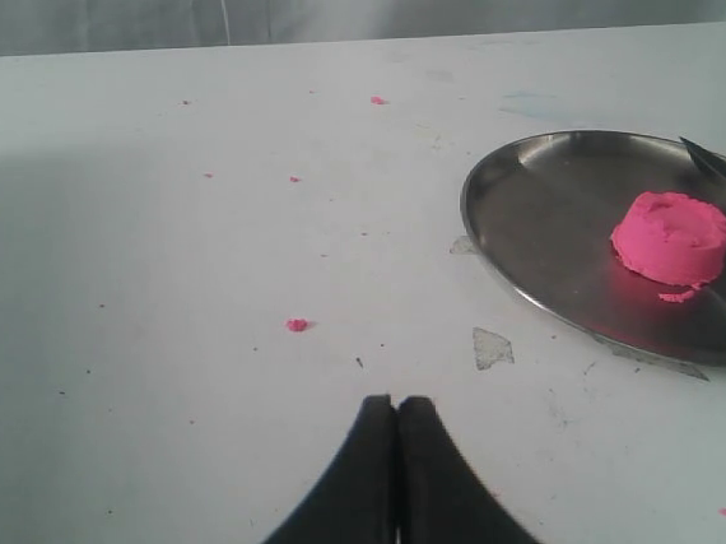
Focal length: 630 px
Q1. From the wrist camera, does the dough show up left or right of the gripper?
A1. right

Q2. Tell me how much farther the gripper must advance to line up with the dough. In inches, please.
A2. 10.5

